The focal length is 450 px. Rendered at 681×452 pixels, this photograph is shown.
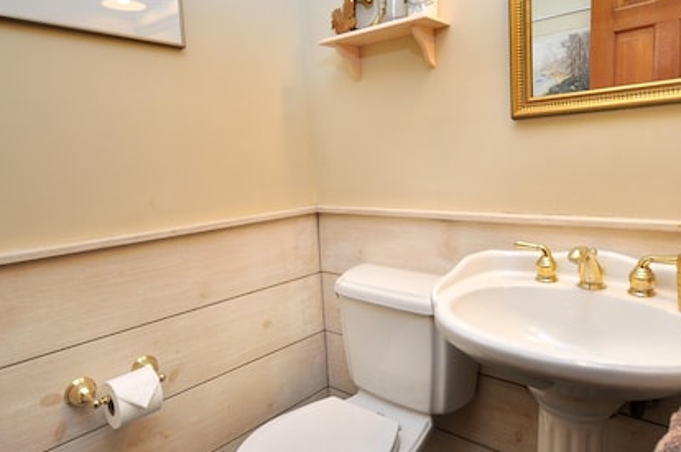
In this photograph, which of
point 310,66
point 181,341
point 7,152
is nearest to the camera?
point 7,152

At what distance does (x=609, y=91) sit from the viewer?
101cm

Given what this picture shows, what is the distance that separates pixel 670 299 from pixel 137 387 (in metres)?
1.26

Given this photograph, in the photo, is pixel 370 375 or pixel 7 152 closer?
pixel 7 152

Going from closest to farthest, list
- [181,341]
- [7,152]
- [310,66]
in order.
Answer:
[7,152]
[181,341]
[310,66]

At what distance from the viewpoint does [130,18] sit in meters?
1.22

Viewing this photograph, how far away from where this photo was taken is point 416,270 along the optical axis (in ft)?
4.72

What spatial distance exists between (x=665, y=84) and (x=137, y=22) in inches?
51.4

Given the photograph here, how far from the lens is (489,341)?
80 cm

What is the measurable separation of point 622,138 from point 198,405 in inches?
54.3

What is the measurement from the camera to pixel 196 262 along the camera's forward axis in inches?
55.0

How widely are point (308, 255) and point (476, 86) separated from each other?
0.84m

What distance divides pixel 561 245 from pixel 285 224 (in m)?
0.90

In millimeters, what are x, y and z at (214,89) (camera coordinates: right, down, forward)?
(-379, -422, 1417)

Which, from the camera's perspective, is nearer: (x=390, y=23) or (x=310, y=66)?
(x=390, y=23)

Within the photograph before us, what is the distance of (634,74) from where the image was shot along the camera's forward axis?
98cm

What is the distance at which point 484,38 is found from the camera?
3.95 ft

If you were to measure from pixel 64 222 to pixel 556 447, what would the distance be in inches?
49.4

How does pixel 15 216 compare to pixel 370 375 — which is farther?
pixel 370 375

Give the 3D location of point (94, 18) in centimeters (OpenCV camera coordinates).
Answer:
(-60, -52, 116)

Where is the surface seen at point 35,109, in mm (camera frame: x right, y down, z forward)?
(-700, -273, 1104)

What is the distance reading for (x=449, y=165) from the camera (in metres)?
1.33

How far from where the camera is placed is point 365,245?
61.9 inches
